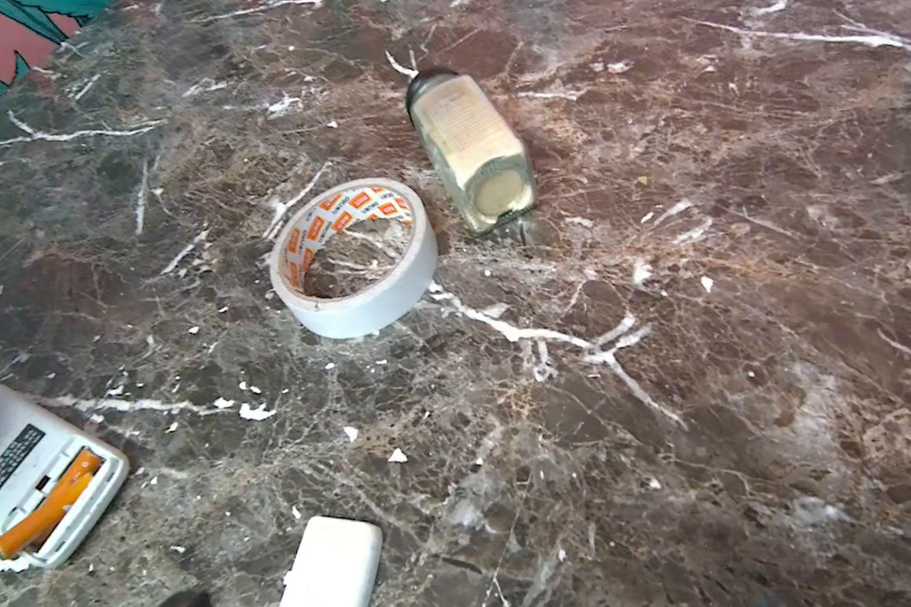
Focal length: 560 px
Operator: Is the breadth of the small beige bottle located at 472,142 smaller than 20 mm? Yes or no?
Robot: No
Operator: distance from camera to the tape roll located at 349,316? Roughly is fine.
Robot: 29 cm
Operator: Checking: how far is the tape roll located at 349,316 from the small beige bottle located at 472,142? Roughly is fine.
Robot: 11 cm
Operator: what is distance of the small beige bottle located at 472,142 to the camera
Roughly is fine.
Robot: 30 cm
